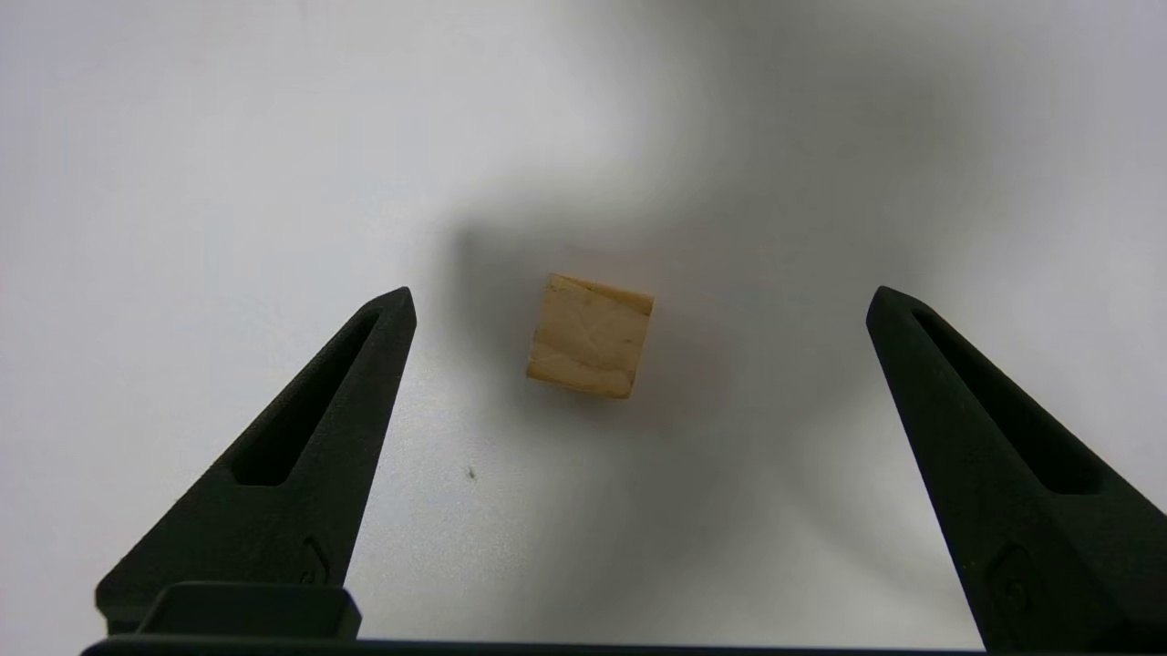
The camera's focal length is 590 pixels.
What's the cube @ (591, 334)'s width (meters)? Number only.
0.025
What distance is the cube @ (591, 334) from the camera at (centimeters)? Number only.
13.8
